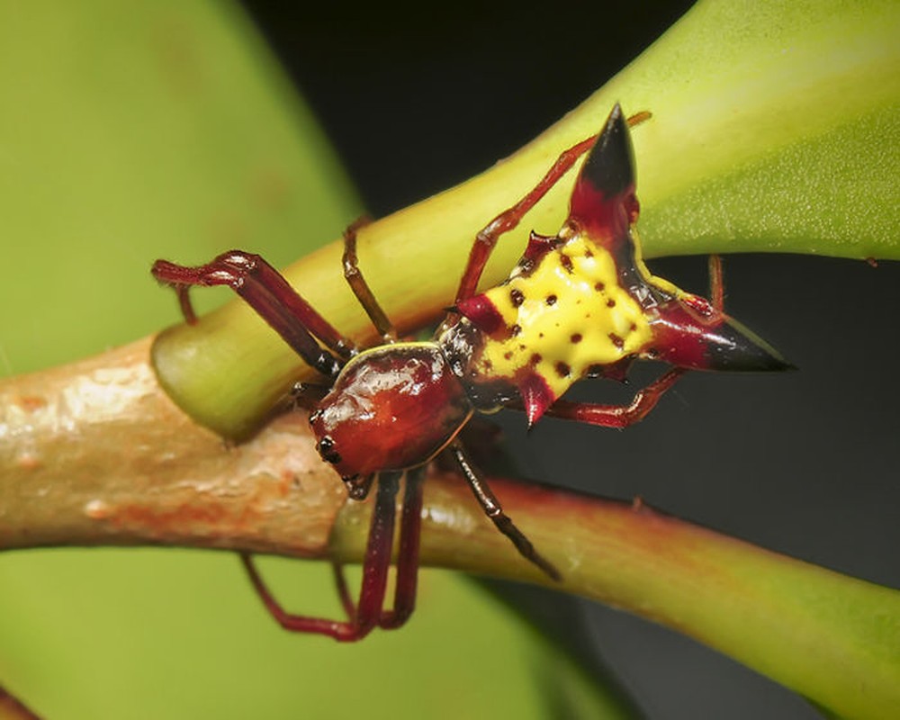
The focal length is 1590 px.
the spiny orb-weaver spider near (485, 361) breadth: 0.8cm.
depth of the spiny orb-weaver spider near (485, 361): 3.1cm.
